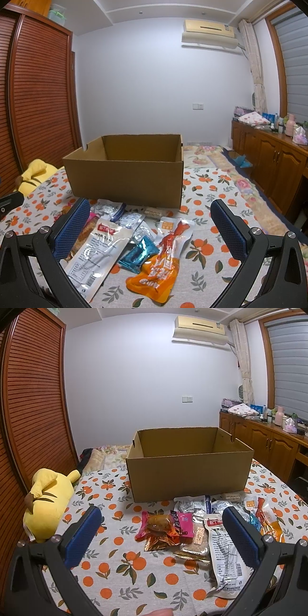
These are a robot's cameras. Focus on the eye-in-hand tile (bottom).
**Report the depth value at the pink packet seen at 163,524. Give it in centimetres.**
24.3 cm.

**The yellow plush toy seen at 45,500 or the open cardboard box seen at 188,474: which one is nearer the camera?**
The open cardboard box.

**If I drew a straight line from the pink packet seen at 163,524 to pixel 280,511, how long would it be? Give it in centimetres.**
30.1 cm.

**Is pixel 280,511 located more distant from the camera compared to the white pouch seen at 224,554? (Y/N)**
Y.

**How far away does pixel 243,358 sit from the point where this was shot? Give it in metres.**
1.445 m.

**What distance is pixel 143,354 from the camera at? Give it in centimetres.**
167.2 cm.

